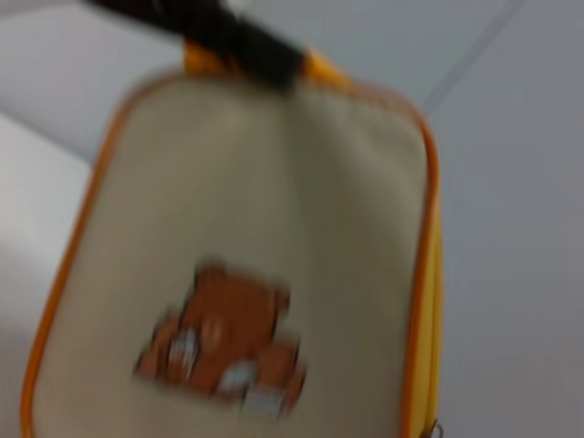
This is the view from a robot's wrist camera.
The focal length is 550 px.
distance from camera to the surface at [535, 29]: 58.1cm.
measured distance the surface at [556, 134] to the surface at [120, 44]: 61.2cm.
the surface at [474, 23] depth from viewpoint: 62.6cm.
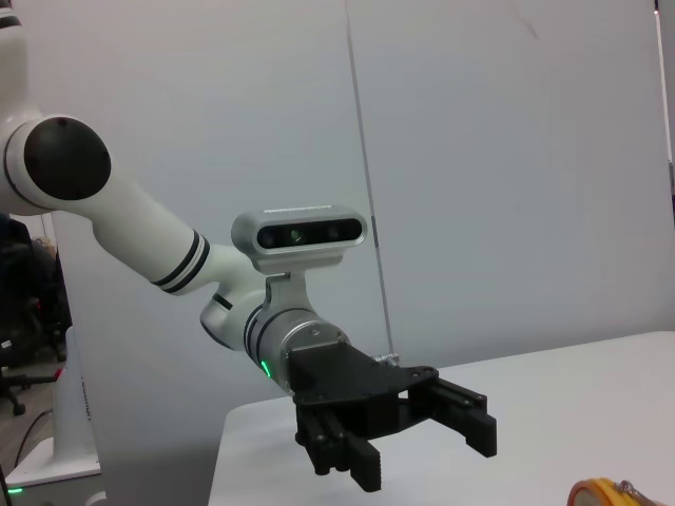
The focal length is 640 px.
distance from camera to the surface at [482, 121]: 89.1cm.
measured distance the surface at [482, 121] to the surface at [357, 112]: 17.6cm.
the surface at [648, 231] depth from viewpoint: 92.7cm.
